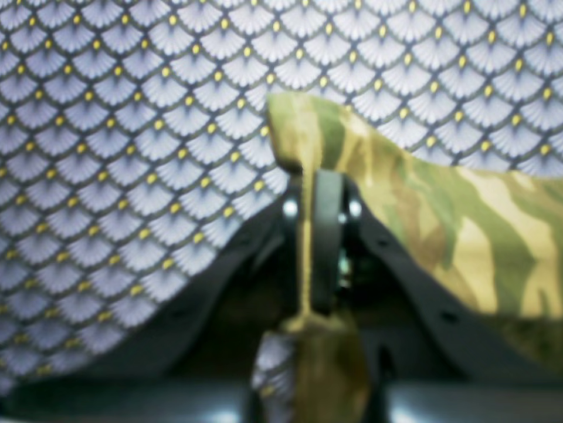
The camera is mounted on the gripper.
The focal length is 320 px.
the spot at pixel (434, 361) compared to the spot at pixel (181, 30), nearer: The spot at pixel (434, 361).
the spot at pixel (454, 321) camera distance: 5.9 centimeters.
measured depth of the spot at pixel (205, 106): 24.1 centimeters.
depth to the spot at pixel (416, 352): 6.1 centimeters.
